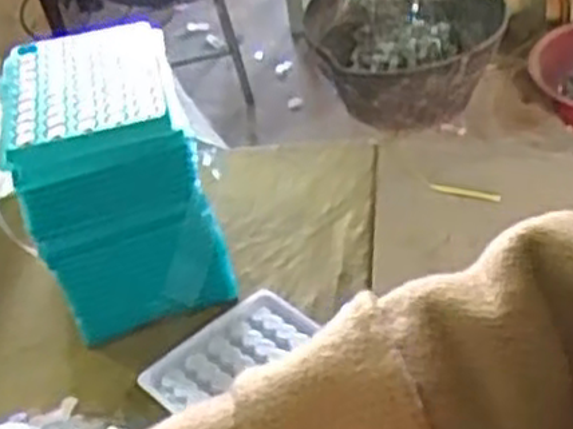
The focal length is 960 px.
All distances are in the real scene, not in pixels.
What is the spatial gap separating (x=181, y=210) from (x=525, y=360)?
0.892 ft

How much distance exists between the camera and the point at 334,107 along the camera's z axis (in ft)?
6.755

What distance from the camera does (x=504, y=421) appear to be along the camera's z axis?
299mm

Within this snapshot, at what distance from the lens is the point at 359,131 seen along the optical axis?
209.3 centimetres

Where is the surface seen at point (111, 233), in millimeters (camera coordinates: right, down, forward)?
(-94, 10, 530)

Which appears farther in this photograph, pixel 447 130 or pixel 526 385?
pixel 447 130

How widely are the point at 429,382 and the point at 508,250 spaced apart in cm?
5.2

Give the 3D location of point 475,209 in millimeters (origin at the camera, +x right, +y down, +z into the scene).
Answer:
(355, -10, 1775)

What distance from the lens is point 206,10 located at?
7.433 feet

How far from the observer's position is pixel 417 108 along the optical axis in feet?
6.189

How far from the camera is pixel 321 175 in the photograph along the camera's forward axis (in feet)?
2.177

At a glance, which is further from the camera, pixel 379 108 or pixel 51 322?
pixel 379 108

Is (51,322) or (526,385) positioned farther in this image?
(51,322)

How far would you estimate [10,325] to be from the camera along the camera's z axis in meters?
0.601

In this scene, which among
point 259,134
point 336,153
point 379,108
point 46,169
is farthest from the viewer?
point 259,134

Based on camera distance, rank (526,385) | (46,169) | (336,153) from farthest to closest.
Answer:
(336,153) → (46,169) → (526,385)

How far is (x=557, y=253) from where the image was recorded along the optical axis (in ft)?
1.010

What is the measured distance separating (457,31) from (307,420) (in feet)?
5.955

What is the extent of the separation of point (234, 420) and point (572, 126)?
168.0 cm

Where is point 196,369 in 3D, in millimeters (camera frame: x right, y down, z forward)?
(-50, 86, 539)

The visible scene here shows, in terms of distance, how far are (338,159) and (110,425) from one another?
0.838 feet

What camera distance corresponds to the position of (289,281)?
0.590 metres

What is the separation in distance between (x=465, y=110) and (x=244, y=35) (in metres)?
0.664
